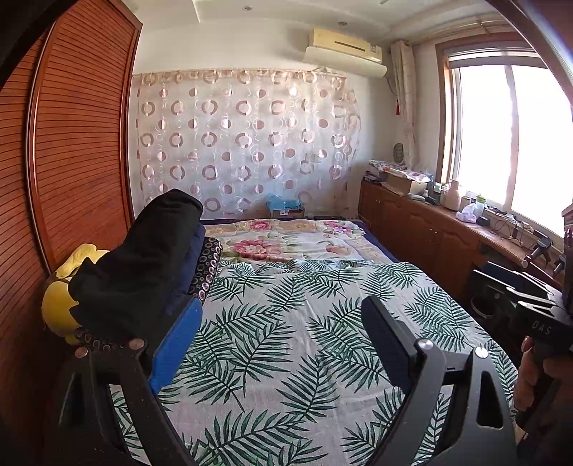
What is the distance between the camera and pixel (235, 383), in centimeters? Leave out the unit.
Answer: 23.3
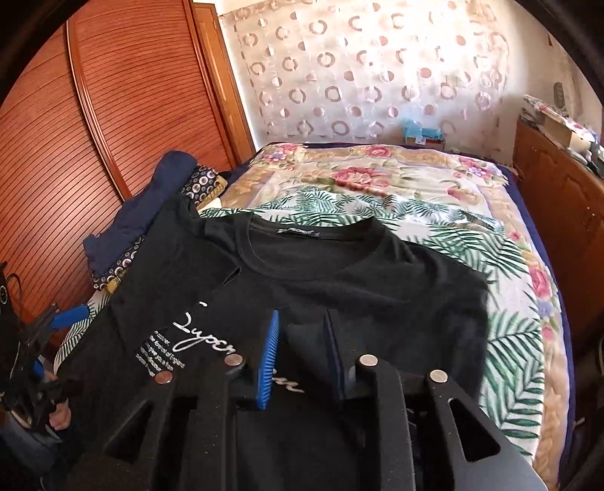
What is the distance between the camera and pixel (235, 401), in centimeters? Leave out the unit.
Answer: 6.3
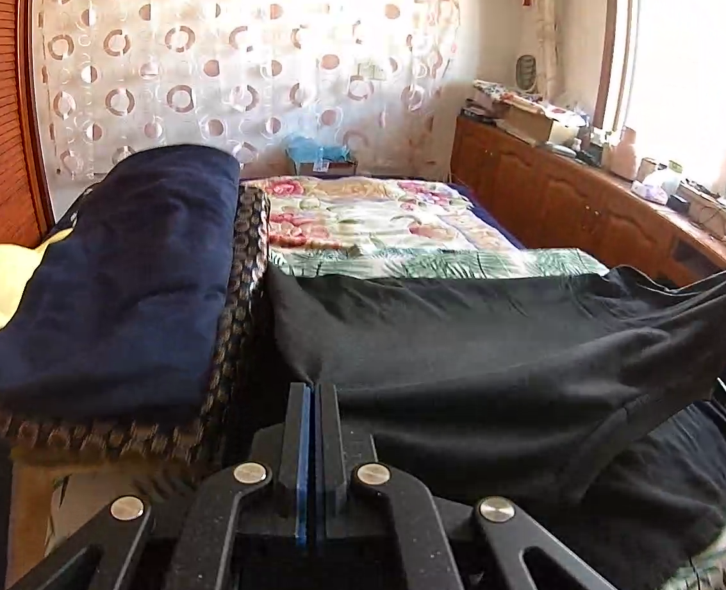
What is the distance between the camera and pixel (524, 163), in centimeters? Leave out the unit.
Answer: 169.4
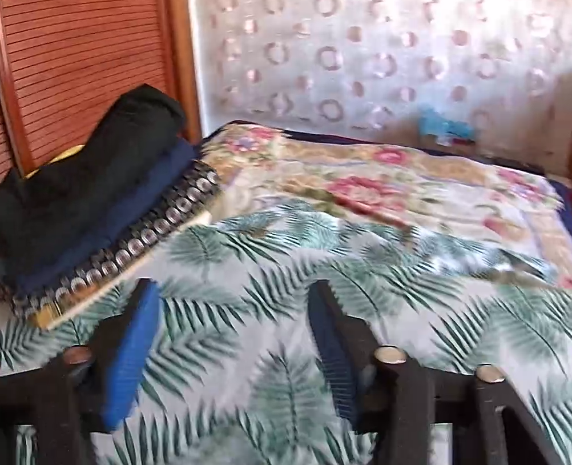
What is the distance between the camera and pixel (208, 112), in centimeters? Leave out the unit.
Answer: 222.5
